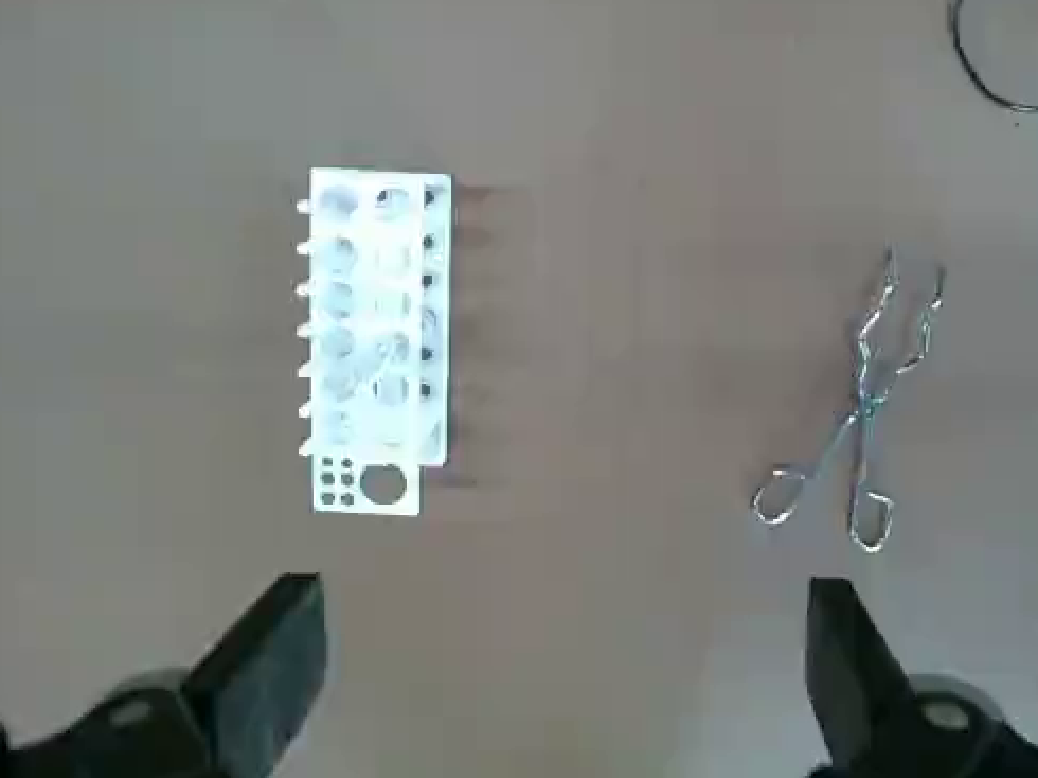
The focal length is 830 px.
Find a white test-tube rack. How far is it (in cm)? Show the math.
Pixel: (376, 342)
Endpoints: (374, 172), (374, 514)
Span in the image = 514 − 172 = 342 px
True span ≈ 22.2 cm
Distance from the camera = focal length × true span ÷ span in the image = 830 × 22.2 ÷ 342 = 53.9 cm
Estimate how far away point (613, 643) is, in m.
0.667
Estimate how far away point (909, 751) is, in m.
0.089
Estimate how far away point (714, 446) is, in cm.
63.4
